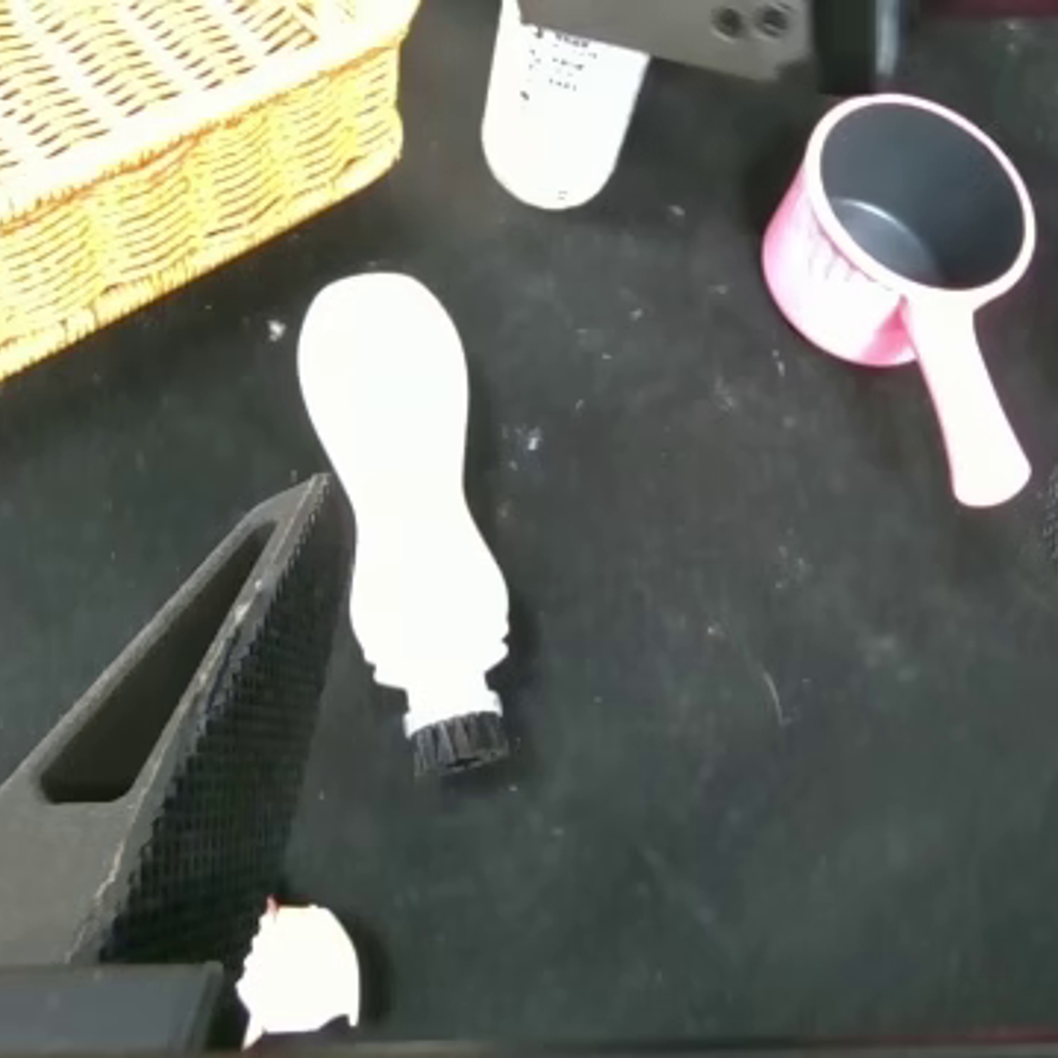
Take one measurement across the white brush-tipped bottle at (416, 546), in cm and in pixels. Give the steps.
True span ≈ 14.6 cm
Edges: (363, 278), (461, 768)
Span in the image = √((461 - 363)² + (768 - 278)²) = 500 px
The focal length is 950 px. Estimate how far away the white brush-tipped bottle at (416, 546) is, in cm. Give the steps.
Distance = focal length × true span / span in the image = 950 × 14.6 / 500 = 27.7 cm
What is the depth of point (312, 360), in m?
0.279
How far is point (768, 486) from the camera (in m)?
0.332
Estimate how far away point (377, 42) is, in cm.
28.3
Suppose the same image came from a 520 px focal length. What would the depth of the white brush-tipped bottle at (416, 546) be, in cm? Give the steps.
Distance = focal length × true span / span in the image = 520 × 14.6 / 500 = 15.2 cm
